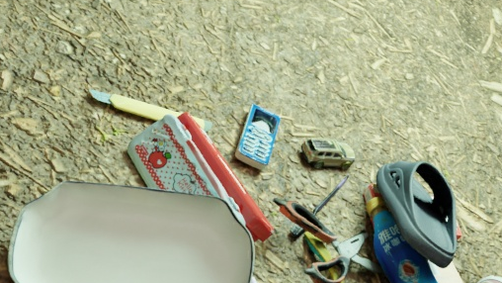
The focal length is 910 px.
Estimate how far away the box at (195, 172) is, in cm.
118.8
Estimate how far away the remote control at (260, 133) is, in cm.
132.4
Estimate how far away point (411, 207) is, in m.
1.236
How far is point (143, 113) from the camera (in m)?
1.242
